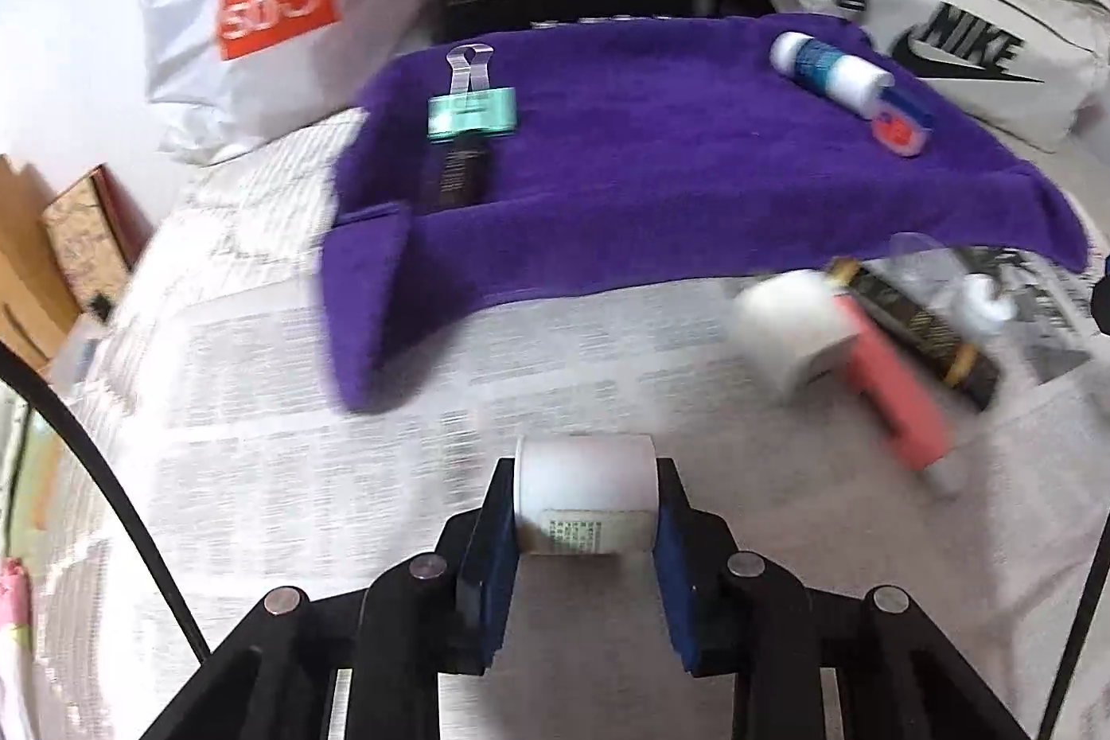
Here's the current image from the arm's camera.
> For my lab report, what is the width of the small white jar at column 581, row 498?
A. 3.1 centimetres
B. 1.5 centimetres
A.
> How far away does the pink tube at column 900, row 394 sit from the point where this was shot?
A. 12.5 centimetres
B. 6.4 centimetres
A.
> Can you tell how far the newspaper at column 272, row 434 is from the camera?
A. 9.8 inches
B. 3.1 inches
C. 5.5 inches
C.
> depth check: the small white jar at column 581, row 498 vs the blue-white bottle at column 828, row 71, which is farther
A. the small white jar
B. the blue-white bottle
B.
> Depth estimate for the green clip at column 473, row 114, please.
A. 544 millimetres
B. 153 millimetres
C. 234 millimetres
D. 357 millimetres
C.
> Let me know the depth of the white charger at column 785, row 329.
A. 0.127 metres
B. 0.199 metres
A.
